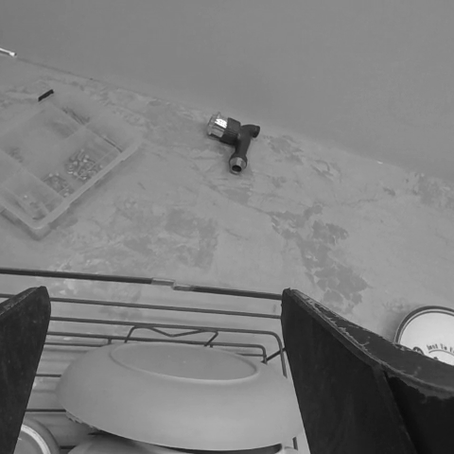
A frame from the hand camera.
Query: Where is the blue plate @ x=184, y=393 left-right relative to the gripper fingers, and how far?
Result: 0.3 inches right.
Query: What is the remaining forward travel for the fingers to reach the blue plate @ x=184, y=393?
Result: 0.6 inches.
